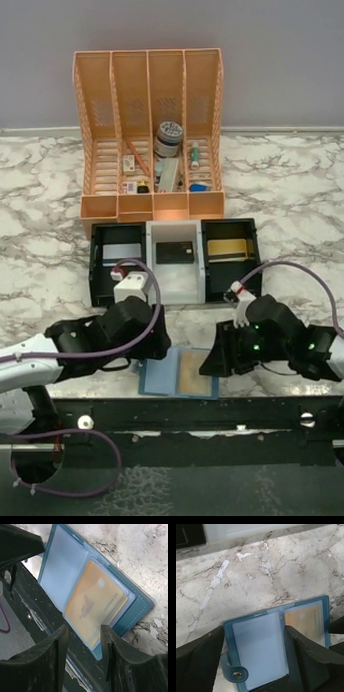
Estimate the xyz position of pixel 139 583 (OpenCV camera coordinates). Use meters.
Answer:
(0.051, -0.022, 0.137)

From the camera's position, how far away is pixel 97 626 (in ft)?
0.568

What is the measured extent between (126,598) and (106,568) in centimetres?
3.8

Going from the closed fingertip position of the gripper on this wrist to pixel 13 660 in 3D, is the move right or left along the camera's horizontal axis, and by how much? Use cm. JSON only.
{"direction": "left", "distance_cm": 3.2}

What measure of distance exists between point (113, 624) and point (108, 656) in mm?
65

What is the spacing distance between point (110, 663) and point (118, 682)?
0.023 meters

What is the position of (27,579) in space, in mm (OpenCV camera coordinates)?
(-105, -53, 289)

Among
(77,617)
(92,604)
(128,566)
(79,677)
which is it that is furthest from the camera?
(79,677)

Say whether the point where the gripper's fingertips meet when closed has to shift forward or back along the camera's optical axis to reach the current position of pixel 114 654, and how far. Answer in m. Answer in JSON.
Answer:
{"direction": "back", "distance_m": 0.069}

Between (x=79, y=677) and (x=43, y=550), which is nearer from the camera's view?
(x=43, y=550)

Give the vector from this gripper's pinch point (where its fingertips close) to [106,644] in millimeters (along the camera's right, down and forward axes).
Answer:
(15, 7, -39)

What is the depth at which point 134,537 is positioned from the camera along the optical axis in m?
0.131

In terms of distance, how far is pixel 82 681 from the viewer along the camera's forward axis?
9.08 inches

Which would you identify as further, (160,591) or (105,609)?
(105,609)

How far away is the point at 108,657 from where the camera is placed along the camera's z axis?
98mm

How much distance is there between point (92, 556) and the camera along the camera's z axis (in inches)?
6.32

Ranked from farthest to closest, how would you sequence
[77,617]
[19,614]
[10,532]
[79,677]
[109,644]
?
[19,614], [79,677], [77,617], [10,532], [109,644]

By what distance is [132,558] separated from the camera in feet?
0.450

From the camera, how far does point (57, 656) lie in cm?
10.1

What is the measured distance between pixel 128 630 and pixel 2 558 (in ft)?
0.440

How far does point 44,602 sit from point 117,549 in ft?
0.525

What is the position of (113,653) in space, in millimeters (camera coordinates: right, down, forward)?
(17, 26, 85)

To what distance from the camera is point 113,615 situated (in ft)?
0.505

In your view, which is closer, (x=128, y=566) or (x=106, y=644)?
(x=106, y=644)

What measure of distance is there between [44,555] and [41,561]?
0.086 feet

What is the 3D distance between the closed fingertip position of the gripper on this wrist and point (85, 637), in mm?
46

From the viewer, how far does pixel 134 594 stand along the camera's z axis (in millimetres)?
134
